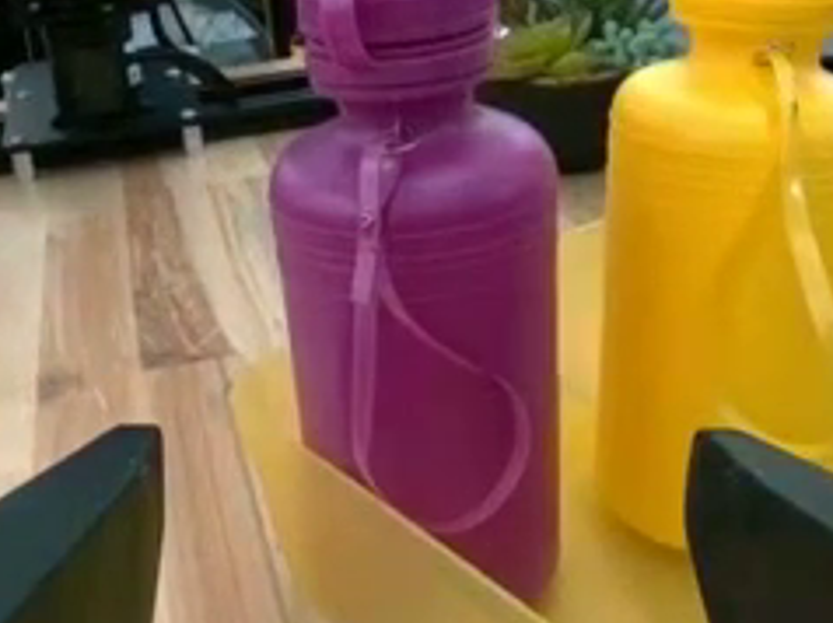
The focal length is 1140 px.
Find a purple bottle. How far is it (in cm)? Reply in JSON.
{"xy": [414, 187], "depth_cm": 26.0}
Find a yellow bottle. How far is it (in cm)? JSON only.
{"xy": [750, 155], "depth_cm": 28.1}
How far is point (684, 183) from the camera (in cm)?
29.2
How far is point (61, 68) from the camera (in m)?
0.72
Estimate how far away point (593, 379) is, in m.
0.42
